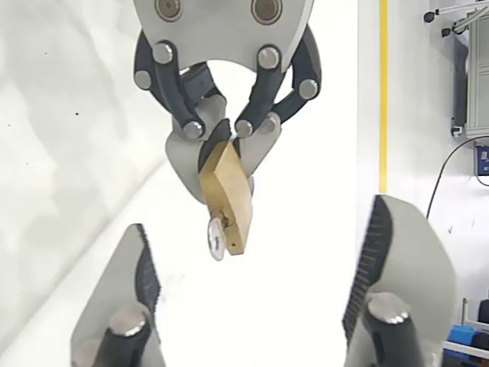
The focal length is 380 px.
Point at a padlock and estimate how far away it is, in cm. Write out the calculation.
Location: (228, 196)
Opposite edges: (210, 151), (247, 235)
Size in pixels = √((247 - 210)² + (235 - 151)²) = 92 px
Actual size ≈ 4.4 cm
Distance = focal length × actual size / size in pixels = 380 × 4.4 / 92 = 18.2 cm
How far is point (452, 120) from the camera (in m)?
2.878
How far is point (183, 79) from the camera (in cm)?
17.2
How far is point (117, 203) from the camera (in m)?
0.281
